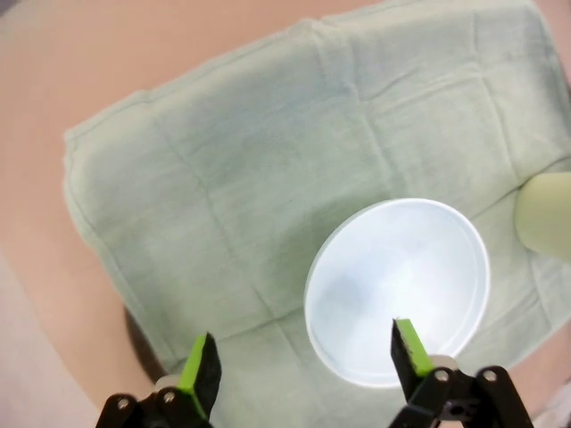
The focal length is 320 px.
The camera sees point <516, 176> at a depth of 21 centimetres.
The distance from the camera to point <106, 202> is 18 centimetres.
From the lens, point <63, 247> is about 20 centimetres away.
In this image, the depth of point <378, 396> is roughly 23 centimetres.
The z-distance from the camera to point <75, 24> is 18 centimetres.
